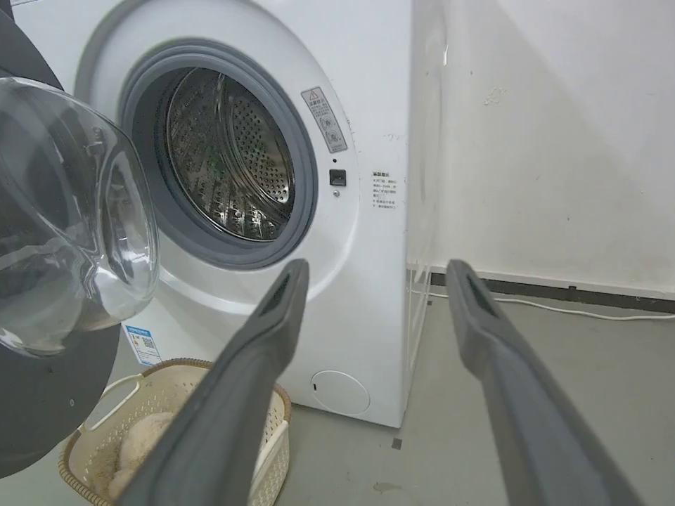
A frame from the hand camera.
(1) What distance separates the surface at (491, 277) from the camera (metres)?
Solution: roughly 0.962 metres
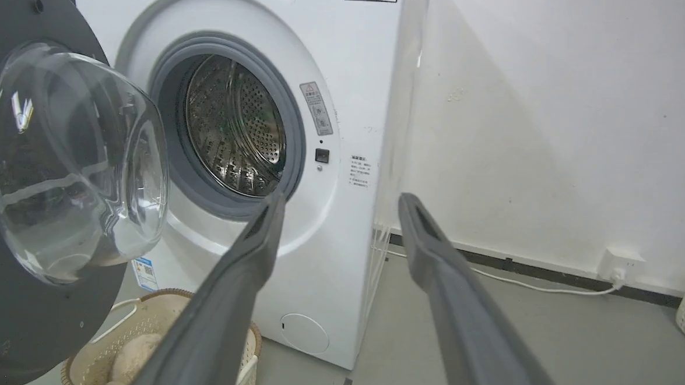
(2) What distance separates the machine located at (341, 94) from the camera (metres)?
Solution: roughly 0.388 metres
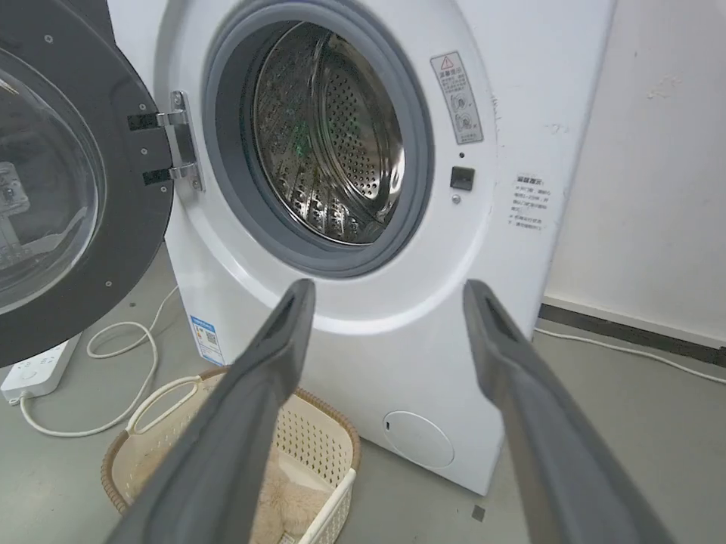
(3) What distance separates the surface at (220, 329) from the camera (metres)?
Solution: roughly 0.698 metres
